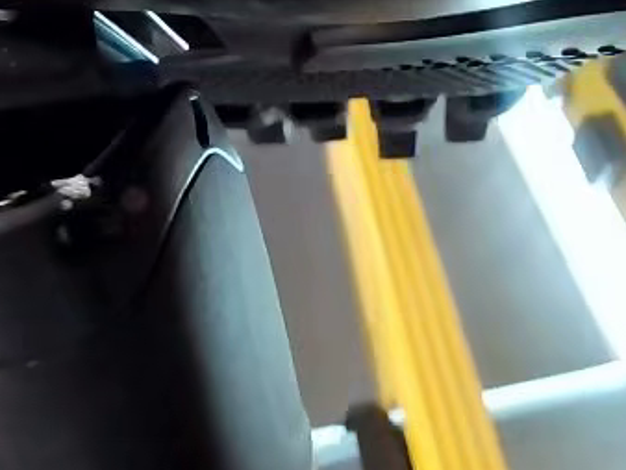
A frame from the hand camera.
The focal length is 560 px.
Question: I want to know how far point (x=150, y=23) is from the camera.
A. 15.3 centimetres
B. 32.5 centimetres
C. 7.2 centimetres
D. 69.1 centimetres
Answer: C

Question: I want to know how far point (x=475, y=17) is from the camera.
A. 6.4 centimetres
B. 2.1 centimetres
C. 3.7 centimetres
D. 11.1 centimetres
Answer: A

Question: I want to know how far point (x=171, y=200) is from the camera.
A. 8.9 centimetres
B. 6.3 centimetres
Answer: B

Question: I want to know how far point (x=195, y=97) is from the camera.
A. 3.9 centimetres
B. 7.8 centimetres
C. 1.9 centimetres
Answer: B

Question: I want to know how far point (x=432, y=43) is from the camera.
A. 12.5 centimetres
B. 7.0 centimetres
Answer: B

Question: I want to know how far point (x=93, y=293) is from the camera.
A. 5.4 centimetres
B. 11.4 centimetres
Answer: A

